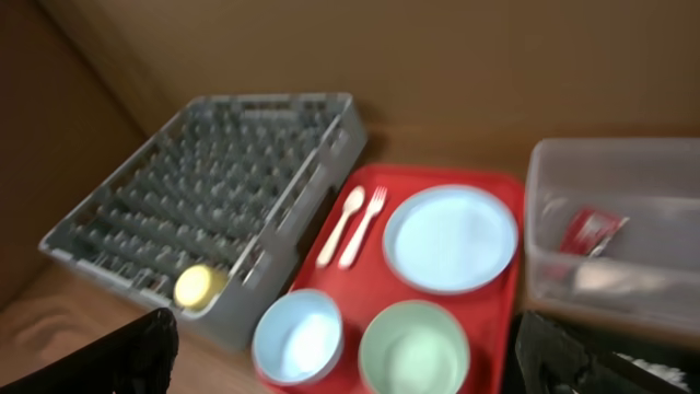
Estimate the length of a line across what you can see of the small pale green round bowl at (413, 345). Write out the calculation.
True span ≈ 12.1 cm
Edges: (360, 347), (468, 347)
Span in the image = 468 - 360 = 108 px
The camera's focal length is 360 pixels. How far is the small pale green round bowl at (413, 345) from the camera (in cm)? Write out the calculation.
Depth = focal length * true span / span in the image = 360 * 12.1 / 108 = 40.3 cm
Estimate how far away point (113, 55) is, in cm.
91.6
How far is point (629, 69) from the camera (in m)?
0.509
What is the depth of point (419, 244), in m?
0.532
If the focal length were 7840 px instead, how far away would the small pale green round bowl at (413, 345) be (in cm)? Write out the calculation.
Depth = focal length * true span / span in the image = 7840 * 12.1 / 108 = 878.4 cm
